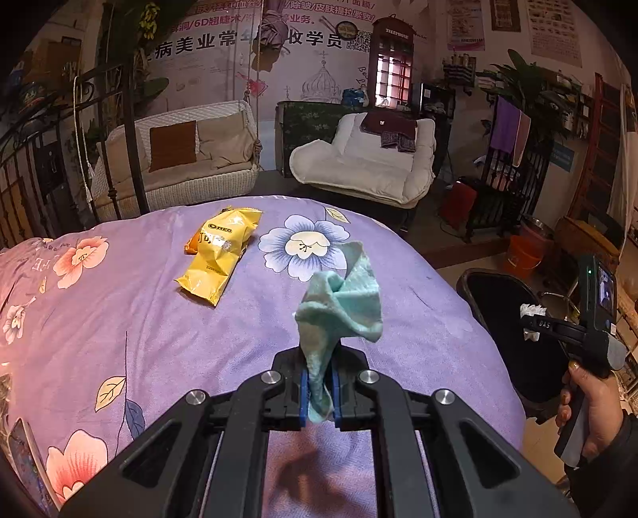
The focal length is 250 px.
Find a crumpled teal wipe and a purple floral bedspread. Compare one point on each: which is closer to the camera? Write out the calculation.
Crumpled teal wipe: pixel (339, 302), depth ≈ 8.1 cm
Purple floral bedspread: pixel (119, 318), depth ≈ 22.3 cm
Compare the depths: 8.1 < 22.3
Closer: crumpled teal wipe
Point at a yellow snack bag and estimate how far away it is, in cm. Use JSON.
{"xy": [219, 248], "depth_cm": 28.0}
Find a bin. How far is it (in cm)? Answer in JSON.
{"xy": [478, 279], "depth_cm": 39.7}
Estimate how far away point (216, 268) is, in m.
0.281
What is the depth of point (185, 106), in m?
1.705
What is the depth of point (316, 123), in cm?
187.3
